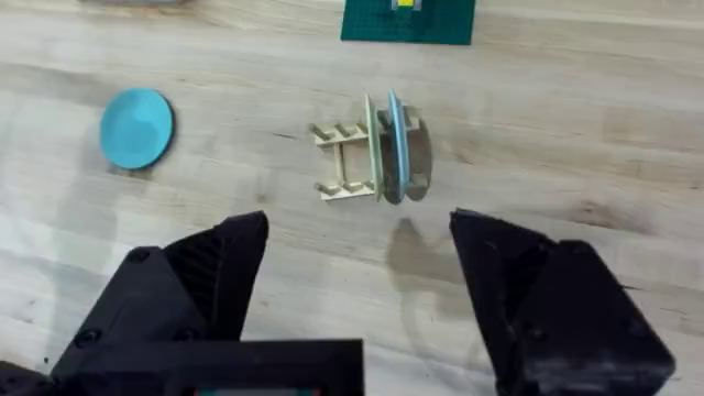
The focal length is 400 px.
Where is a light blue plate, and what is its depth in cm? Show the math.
Position in the image: (138, 117)
Edge pixels: (136, 88), (136, 167)
Span in pixels = 167 - 88 = 79 px
Actual span ≈ 11.3 cm
Distance = focal length × actual span / span in pixels = 400 × 11.3 / 79 = 57.2 cm
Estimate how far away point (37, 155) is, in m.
0.594
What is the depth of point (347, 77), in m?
0.505
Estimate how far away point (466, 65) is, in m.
0.475
